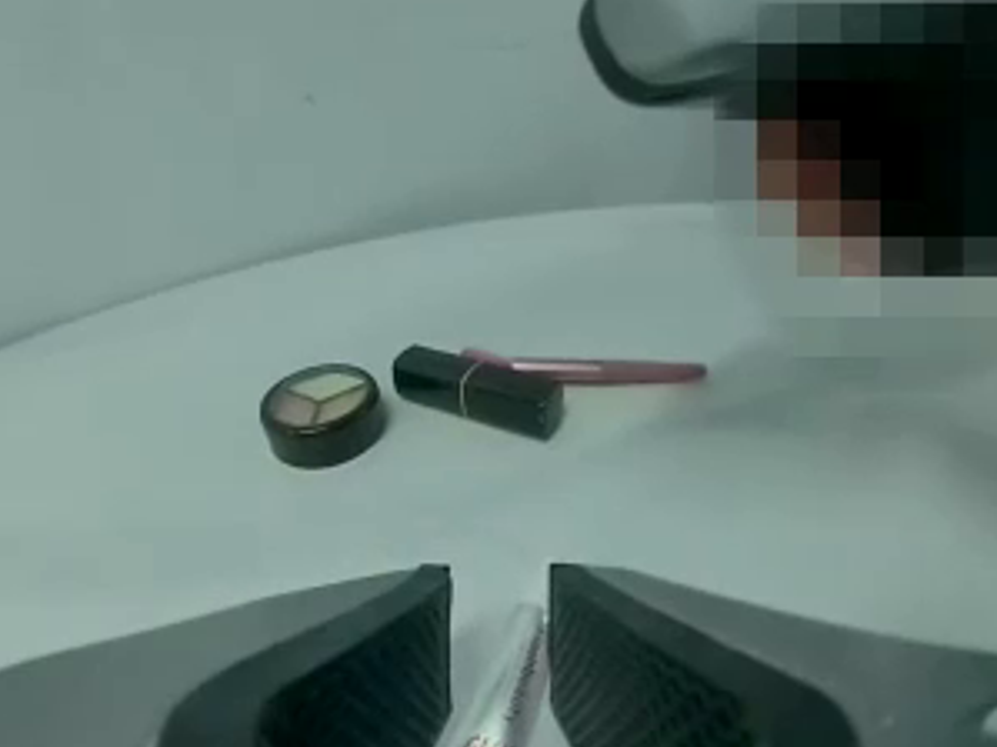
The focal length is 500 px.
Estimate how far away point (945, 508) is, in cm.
14.8
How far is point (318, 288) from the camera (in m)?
0.341
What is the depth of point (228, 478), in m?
0.176
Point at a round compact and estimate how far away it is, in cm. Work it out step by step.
Pixel: (321, 415)
Endpoints: (266, 428), (380, 405)
Size in pixels = sqrt((380 - 266)^2 + (428 - 405)^2) = 116 px
Physical size: about 4.5 cm
Depth = focal length * physical size / size in pixels = 500 * 4.5 / 116 = 19.4 cm
